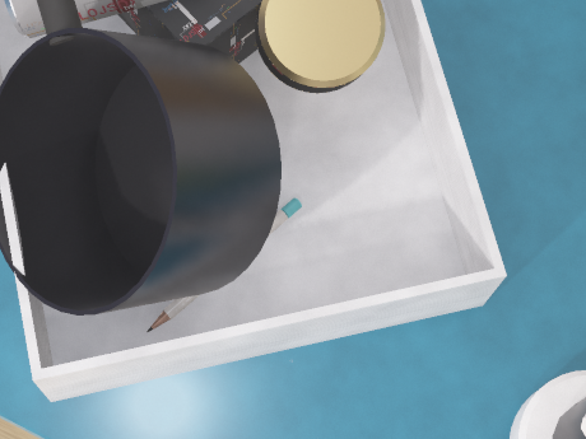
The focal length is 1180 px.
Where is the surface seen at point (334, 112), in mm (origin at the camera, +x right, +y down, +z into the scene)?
(30, -78, 852)

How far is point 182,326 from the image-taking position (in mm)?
796

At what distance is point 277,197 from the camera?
0.715 m

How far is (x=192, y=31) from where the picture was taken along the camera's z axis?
793 millimetres

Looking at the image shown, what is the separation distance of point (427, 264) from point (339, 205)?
0.241 ft

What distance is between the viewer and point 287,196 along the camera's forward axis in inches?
32.66

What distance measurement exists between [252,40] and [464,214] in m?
0.198

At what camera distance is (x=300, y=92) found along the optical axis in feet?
2.808

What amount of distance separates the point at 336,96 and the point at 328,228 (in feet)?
0.334

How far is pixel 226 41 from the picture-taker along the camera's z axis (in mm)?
809

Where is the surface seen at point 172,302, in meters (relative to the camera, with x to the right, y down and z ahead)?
(-0.081, 0.056, 0.794)

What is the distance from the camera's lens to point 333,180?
0.835 metres

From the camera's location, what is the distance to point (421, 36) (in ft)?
2.621

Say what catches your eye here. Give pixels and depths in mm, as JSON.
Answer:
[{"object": "pot", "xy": [116, 144], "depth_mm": 796}]

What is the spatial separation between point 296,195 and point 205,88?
17.0 centimetres
